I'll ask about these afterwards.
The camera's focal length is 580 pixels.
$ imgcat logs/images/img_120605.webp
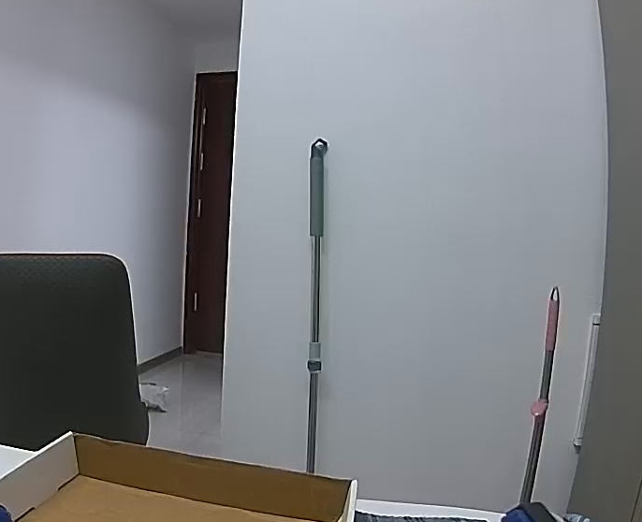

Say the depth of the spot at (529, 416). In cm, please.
roughly 136 cm

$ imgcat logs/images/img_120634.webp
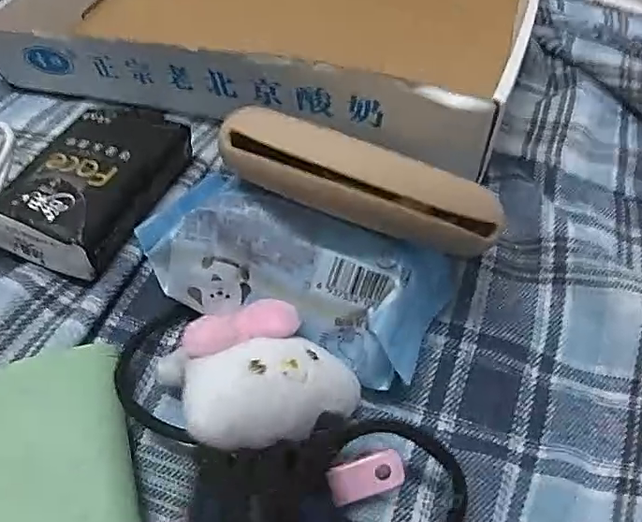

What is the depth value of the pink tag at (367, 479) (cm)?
roughly 13 cm

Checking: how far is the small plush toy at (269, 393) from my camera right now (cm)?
roughly 12 cm

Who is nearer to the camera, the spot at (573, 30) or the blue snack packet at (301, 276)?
the blue snack packet at (301, 276)

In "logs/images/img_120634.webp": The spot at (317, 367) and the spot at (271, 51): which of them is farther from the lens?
the spot at (271, 51)

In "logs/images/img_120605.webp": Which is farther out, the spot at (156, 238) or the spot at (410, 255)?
the spot at (156, 238)

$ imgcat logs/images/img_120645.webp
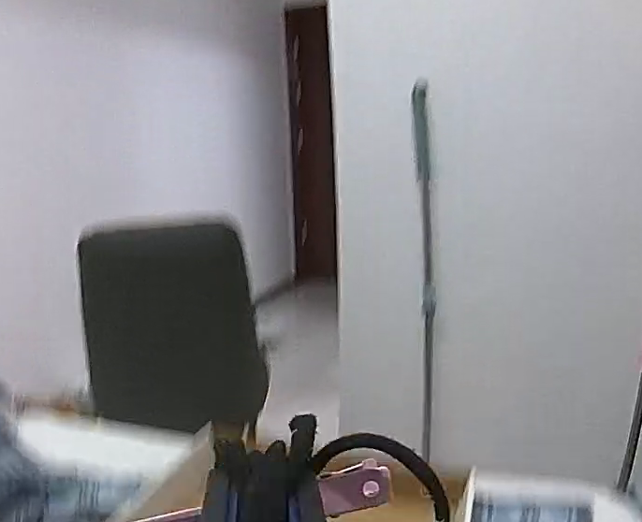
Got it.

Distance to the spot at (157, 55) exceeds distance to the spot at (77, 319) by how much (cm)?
roughly 48 cm

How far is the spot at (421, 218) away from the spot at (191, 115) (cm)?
roughly 205 cm

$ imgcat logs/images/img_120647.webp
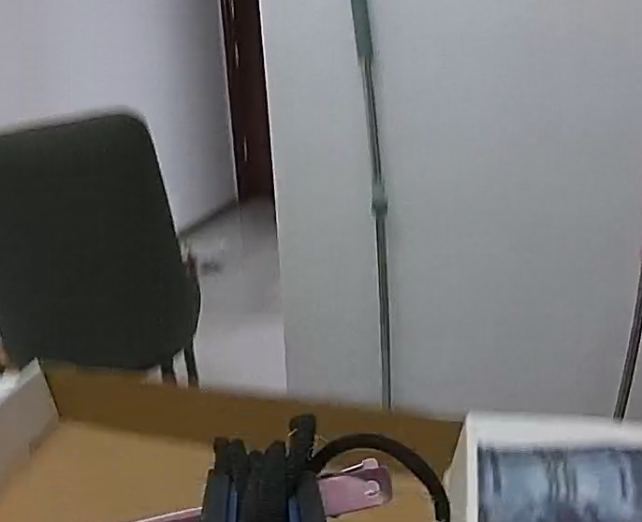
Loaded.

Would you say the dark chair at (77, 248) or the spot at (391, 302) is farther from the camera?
the spot at (391, 302)

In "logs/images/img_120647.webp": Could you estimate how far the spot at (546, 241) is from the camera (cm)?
roughly 120 cm

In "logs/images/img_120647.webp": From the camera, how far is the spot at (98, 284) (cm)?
roughly 99 cm

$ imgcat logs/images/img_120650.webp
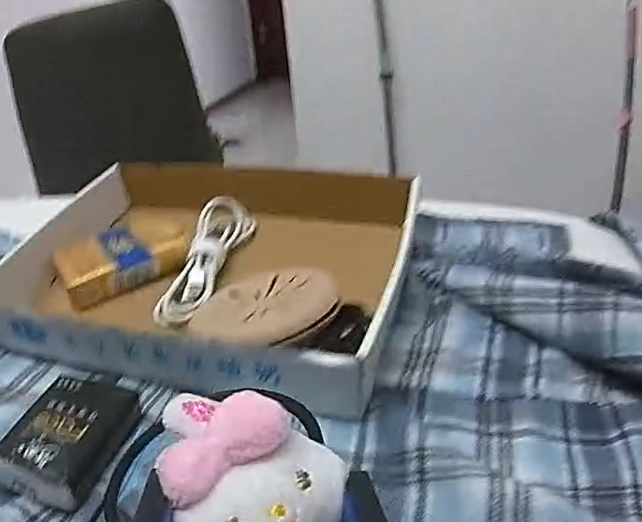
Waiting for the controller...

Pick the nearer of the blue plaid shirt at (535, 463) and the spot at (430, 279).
the blue plaid shirt at (535, 463)

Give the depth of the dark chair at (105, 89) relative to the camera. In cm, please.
roughly 103 cm

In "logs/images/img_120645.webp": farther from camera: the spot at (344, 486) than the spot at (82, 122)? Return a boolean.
false

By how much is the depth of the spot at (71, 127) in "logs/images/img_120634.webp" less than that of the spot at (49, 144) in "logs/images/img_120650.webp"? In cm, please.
88 cm

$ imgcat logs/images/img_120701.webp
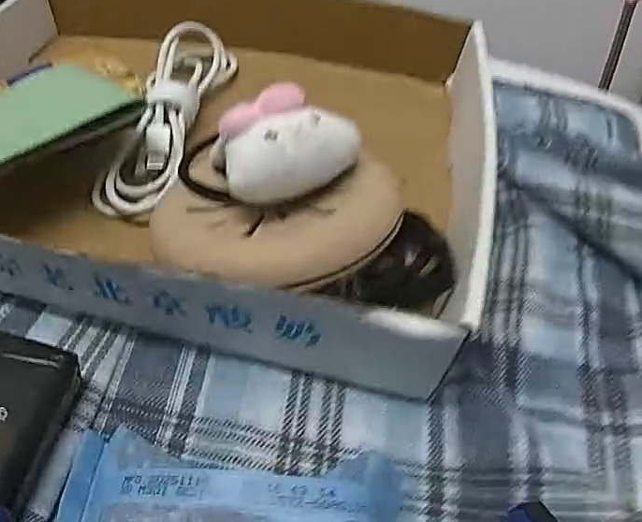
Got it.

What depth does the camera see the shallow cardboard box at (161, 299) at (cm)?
roughly 16 cm

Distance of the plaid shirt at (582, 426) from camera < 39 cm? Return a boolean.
true

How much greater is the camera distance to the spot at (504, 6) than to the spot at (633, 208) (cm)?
roughly 94 cm

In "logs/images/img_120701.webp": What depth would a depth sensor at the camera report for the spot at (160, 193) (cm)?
roughly 20 cm

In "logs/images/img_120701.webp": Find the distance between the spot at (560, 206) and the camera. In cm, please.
roughly 23 cm

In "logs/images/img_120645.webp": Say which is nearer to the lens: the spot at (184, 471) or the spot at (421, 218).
the spot at (184, 471)

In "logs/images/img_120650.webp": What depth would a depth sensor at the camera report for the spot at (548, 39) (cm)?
roughly 119 cm

